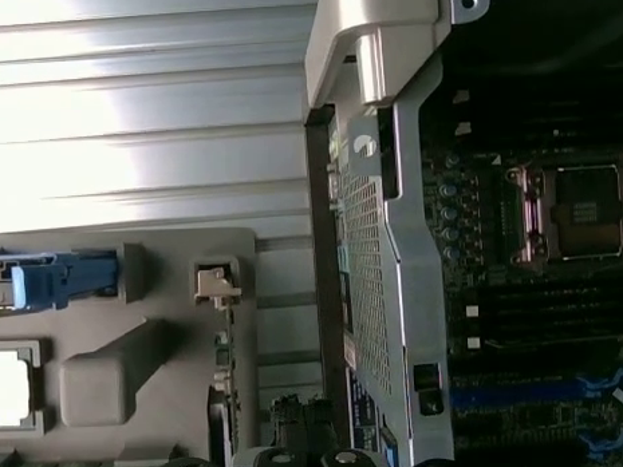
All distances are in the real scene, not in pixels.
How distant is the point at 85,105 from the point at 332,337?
0.23m

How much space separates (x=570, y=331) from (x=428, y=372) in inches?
7.98

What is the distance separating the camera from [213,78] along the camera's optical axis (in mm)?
365

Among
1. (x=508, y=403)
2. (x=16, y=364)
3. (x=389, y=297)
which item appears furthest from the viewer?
(x=508, y=403)

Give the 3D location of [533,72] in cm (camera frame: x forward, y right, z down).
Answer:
(35.6, 14.3, -10.3)

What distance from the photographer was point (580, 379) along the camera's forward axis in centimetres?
35.5

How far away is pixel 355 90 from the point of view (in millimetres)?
305

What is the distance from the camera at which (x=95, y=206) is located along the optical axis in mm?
357

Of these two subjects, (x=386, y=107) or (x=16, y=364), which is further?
(x=16, y=364)

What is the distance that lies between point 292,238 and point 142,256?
103 mm

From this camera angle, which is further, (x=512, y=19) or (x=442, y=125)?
(x=442, y=125)

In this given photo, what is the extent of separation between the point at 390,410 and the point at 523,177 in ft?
0.66

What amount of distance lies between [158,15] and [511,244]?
0.929 feet

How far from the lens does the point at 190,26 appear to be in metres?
0.36

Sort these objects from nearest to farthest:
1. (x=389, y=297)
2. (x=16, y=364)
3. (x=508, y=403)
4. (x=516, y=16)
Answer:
(x=389, y=297)
(x=516, y=16)
(x=16, y=364)
(x=508, y=403)

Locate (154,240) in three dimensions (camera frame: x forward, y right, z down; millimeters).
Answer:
(354, -107, 5)

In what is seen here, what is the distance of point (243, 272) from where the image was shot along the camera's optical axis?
14.08 inches

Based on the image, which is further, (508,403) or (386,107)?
(508,403)

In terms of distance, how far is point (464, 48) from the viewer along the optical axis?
304 mm

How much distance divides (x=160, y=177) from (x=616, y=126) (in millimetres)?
306

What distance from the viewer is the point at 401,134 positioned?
0.712 ft

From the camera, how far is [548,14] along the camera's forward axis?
0.818ft

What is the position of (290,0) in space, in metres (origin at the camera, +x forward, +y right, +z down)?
(0.369, -0.015, -0.159)
